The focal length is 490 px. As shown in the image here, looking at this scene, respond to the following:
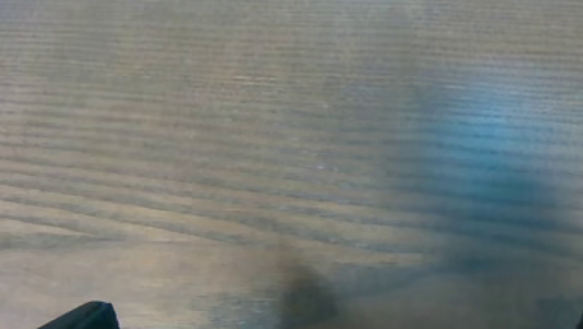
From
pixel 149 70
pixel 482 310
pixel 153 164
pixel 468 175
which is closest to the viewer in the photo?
pixel 482 310

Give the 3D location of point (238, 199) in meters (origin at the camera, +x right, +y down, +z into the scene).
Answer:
(-0.021, 0.014, 0.205)

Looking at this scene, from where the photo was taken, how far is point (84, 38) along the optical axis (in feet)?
0.86

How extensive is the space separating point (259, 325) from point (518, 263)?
9.7 centimetres

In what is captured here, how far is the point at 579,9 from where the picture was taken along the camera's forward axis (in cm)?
22.1

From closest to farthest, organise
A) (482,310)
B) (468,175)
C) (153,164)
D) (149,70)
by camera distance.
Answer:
(482,310)
(468,175)
(153,164)
(149,70)

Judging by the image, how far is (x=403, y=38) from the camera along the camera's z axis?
0.23 meters

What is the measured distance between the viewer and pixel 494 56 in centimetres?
21.7

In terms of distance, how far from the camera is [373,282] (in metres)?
0.18

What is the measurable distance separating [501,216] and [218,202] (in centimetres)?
11.3

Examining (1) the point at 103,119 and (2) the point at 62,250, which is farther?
(1) the point at 103,119

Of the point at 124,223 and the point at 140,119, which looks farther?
the point at 140,119

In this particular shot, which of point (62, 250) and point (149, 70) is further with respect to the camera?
point (149, 70)

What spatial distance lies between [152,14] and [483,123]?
0.18 metres

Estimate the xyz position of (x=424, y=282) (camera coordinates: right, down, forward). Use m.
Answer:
(0.049, 0.043, 0.176)

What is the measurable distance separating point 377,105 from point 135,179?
4.30 inches

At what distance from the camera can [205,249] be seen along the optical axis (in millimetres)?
197

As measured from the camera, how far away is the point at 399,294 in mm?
176

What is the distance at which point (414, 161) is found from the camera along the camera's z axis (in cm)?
19.9

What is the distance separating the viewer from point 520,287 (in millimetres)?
169

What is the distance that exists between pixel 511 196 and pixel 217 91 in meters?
0.14

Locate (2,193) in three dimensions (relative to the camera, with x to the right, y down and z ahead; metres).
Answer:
(-0.125, 0.012, 0.226)

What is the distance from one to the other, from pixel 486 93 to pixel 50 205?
194 mm
